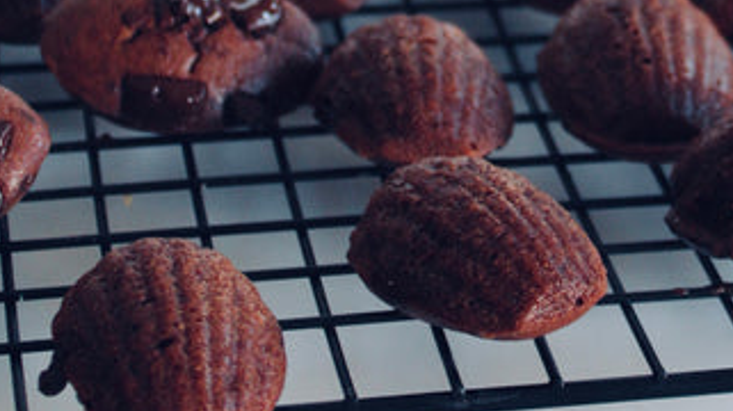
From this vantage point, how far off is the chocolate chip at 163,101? 60.2 cm.
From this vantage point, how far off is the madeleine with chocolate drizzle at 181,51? 60.6 cm.
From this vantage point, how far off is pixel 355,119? 60.4 cm.
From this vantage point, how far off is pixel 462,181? 56.8 cm.
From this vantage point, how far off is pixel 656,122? 60.9 cm.
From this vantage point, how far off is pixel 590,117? 61.5 cm.
